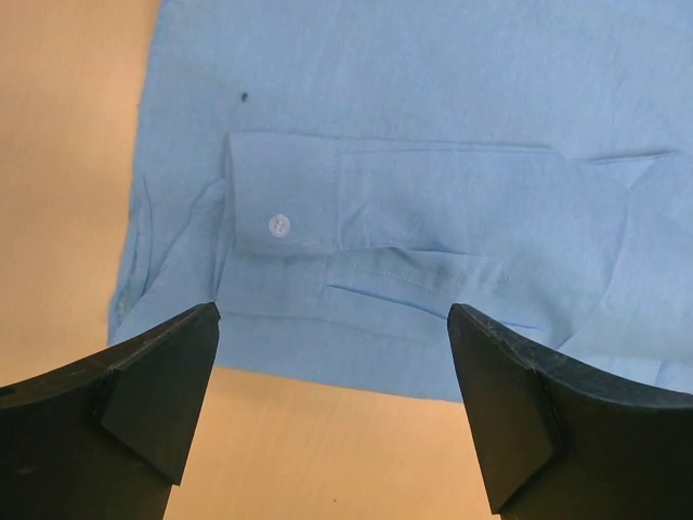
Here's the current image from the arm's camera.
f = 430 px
The distance from the fingertips to the blue cloth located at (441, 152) is 12.8 cm.
